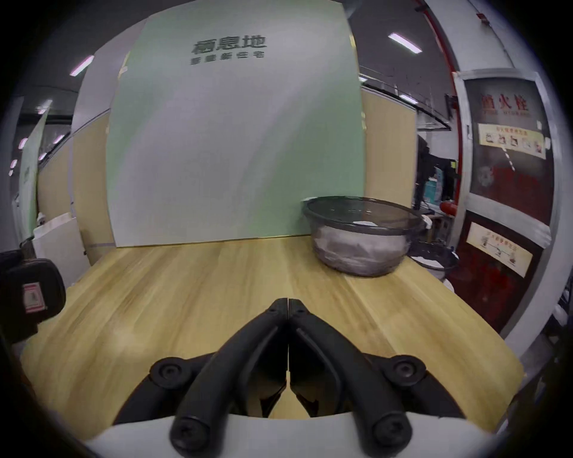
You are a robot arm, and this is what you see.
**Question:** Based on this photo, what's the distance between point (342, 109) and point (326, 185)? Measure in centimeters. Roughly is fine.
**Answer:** 33

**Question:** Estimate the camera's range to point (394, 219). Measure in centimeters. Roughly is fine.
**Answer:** 51

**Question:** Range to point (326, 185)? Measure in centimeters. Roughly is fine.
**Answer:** 62

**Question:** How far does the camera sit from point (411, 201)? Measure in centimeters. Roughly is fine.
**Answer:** 80

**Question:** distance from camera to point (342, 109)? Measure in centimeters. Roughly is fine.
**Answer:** 54

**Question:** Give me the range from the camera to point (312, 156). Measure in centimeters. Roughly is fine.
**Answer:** 58

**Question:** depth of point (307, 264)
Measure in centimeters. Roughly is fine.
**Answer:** 47

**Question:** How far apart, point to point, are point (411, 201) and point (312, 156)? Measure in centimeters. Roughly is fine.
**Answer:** 67

